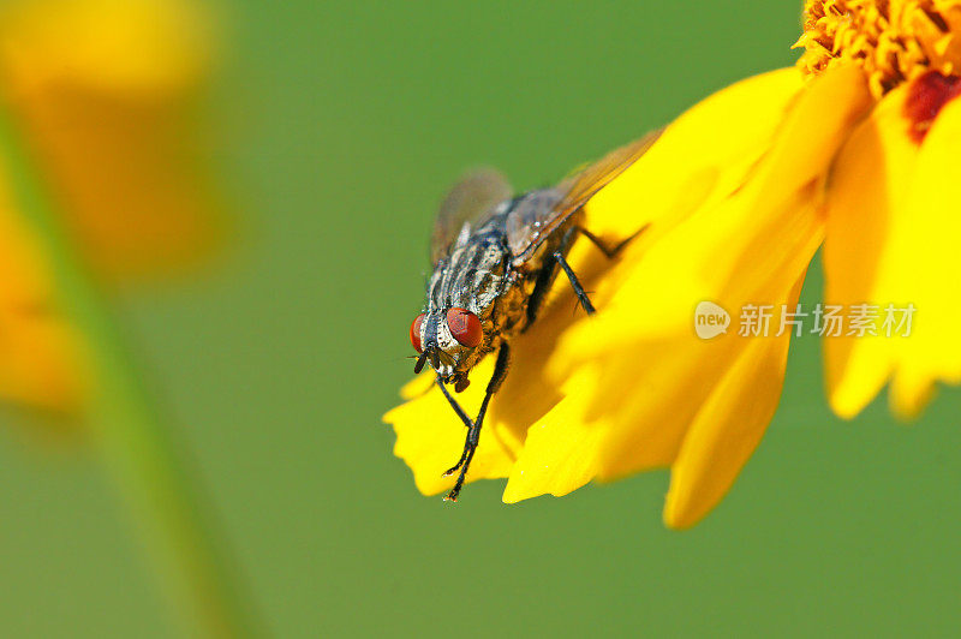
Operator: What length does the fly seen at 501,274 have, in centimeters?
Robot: 1.3 centimeters
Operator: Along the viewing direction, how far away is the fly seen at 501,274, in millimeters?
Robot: 51 millimeters
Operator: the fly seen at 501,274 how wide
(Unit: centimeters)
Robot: 0.5 centimeters
